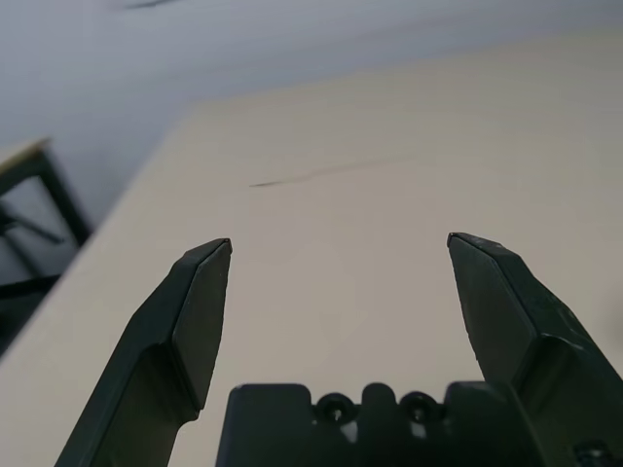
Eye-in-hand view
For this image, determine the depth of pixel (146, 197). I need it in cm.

50.6 centimetres

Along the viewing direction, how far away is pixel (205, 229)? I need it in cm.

40.3 centimetres

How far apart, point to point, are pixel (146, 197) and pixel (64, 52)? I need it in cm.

73.5 centimetres

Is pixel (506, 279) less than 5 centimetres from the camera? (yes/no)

no

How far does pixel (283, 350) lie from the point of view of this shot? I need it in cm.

24.8 centimetres

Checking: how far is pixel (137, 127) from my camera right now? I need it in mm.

1065 millimetres

